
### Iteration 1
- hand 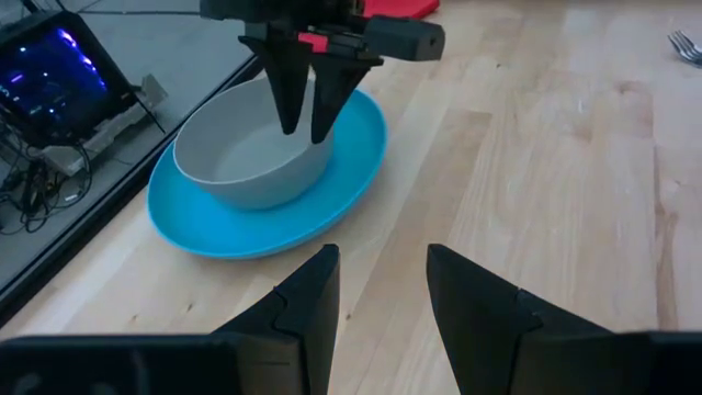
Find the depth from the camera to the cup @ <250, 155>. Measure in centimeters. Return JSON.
{"value_cm": 40.9}
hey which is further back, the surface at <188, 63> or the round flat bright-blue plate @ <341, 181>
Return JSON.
{"value": "surface at <188, 63>"}

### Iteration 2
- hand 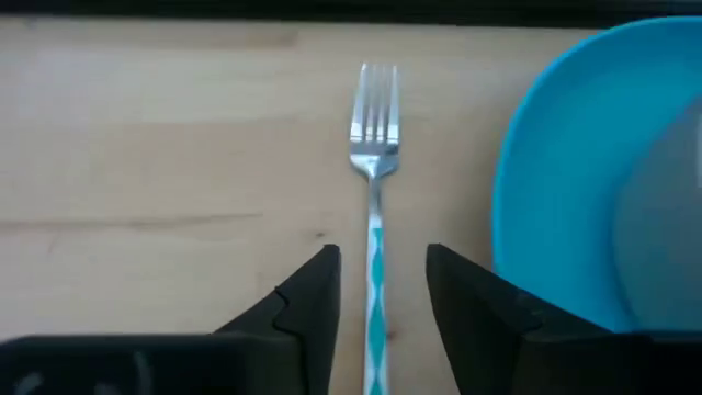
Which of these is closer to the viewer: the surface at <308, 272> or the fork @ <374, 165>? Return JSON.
{"value": "surface at <308, 272>"}

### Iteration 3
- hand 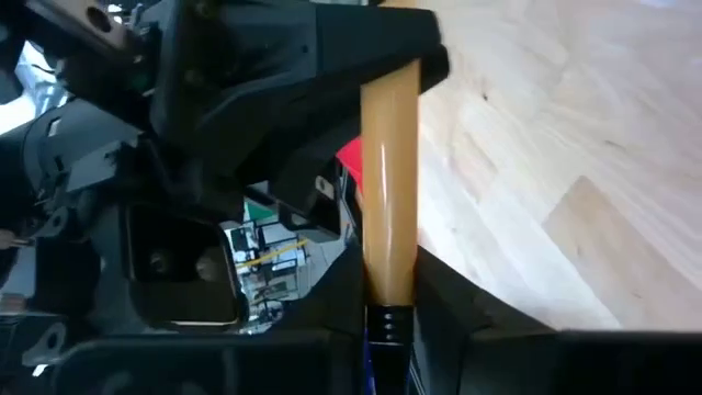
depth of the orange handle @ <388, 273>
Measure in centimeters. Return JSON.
{"value_cm": 8.6}
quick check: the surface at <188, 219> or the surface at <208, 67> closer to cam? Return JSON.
{"value": "surface at <208, 67>"}

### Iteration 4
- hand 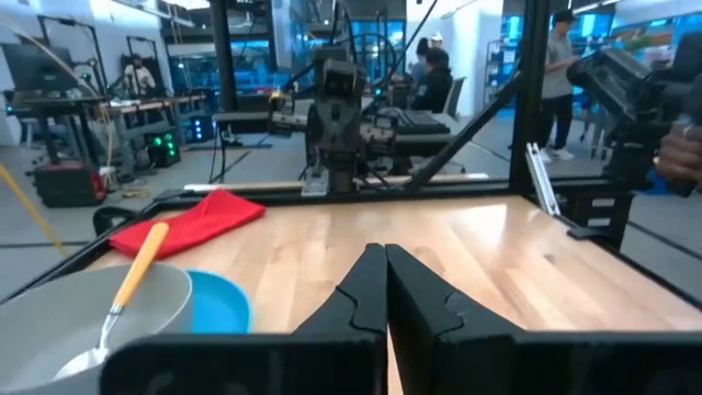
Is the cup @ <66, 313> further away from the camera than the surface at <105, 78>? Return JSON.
{"value": false}
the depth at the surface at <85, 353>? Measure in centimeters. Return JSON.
{"value_cm": 30.0}
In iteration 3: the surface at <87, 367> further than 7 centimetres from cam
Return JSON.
{"value": false}
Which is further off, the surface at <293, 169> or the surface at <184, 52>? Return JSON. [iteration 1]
{"value": "surface at <184, 52>"}
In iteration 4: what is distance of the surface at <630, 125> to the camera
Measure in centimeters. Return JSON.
{"value_cm": 67.1}
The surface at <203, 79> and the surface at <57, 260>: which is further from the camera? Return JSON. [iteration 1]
{"value": "surface at <203, 79>"}
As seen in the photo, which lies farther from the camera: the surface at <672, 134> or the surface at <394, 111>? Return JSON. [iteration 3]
{"value": "surface at <672, 134>"}
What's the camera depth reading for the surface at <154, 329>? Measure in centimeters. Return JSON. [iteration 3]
{"value_cm": 9.9}
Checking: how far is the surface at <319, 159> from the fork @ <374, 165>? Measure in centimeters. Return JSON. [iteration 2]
{"value_cm": 2.6}
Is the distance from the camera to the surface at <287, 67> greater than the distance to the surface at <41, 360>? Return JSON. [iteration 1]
{"value": true}
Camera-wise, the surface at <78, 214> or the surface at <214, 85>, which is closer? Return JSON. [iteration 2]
{"value": "surface at <78, 214>"}
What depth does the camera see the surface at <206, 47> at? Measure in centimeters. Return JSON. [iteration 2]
{"value_cm": 19.0}
